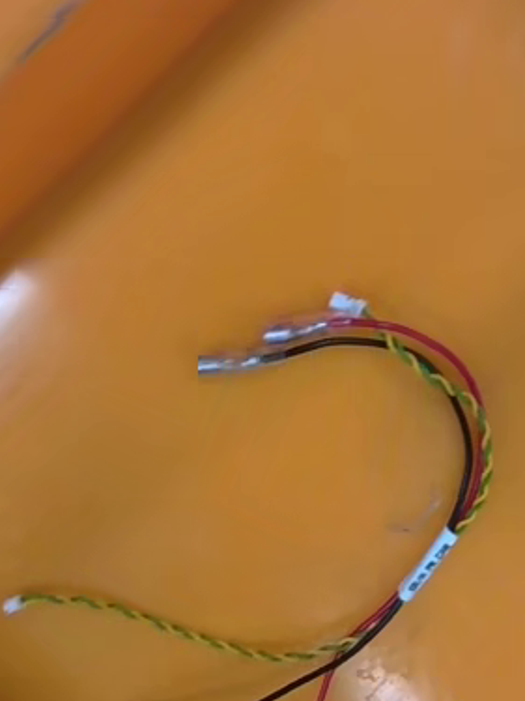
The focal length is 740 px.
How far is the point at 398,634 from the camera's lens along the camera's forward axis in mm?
211

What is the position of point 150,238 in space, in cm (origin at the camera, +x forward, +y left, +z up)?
(18.2, 2.7, 2.7)

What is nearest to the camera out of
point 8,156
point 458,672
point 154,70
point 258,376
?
point 8,156

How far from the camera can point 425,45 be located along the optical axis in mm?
168

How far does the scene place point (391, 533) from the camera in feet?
0.662

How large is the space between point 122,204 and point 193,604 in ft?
0.373

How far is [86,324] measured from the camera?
0.188 meters

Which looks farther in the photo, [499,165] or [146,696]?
[146,696]

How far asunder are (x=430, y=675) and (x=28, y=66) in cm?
19.3

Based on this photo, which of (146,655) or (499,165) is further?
(146,655)

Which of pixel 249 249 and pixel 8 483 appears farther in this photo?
pixel 8 483

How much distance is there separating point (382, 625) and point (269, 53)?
0.154m

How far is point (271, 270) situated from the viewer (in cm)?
18.3

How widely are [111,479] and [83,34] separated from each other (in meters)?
0.118

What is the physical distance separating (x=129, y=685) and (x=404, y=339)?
13.3cm

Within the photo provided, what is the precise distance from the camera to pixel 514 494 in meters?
0.197

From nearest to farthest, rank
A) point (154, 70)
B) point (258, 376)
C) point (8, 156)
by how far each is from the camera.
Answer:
point (8, 156)
point (154, 70)
point (258, 376)

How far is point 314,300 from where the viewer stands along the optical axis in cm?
18.5

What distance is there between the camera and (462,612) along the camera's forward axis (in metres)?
0.208

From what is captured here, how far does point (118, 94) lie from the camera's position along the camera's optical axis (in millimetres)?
163

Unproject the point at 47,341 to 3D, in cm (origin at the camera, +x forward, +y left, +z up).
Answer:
(19.0, 5.5, 0.2)

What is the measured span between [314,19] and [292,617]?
0.158m

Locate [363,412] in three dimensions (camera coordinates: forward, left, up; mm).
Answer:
(192, -26, -16)
